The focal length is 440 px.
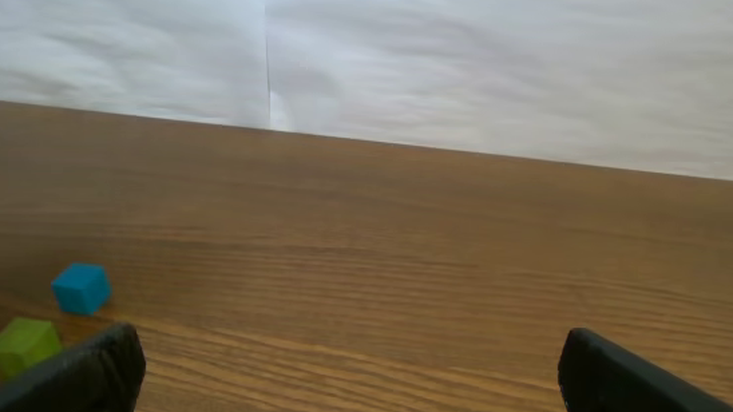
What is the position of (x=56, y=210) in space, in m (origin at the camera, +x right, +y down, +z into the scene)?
(-0.322, 0.005, 0.439)

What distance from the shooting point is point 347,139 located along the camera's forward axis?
643 mm

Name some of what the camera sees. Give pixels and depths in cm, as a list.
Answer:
- blue cube (80, 288): 31.0 cm
- green cube (22, 347): 25.9 cm

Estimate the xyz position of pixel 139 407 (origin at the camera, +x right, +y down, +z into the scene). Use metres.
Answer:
(-0.140, 0.124, 0.261)

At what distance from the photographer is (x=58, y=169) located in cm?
51.4

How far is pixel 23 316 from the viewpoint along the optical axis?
1.037ft

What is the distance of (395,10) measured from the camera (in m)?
0.55

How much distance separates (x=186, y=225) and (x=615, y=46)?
0.53m

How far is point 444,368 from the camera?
1.010ft

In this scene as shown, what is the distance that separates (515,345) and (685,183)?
0.43m

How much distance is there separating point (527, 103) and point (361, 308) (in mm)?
383

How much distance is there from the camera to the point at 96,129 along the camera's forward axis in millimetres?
622

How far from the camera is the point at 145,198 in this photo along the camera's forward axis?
47.1 centimetres

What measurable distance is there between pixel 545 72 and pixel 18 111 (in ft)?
2.56

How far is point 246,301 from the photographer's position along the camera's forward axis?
348 millimetres

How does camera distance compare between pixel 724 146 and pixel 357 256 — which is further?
pixel 724 146

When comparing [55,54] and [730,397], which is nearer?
[730,397]

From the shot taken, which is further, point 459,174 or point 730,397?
point 459,174
